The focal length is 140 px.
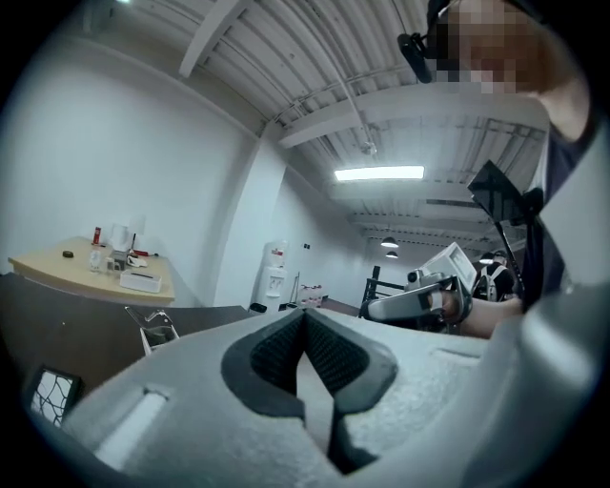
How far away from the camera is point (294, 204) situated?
270.9 cm

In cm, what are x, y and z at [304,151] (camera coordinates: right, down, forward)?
(-1.1, -168.7, 246.4)

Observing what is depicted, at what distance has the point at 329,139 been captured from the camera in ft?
6.74

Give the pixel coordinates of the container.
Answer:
[159, 334]

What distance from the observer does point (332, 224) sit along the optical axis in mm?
3962

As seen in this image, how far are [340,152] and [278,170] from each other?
1.19 meters

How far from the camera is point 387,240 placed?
390.2 centimetres

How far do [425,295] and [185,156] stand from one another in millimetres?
2062

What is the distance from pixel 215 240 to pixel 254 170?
102.8 cm

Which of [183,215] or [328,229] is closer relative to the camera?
[183,215]

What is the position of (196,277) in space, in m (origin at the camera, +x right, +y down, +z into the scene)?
(-1.313, 0.456, 1.479)

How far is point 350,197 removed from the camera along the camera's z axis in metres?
3.17

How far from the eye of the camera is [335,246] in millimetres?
4317

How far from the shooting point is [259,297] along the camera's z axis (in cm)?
208.5

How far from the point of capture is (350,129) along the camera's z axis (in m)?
1.75

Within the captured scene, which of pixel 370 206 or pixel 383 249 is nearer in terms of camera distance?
pixel 370 206

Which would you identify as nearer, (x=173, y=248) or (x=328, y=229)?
(x=173, y=248)

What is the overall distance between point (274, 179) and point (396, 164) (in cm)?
212.3
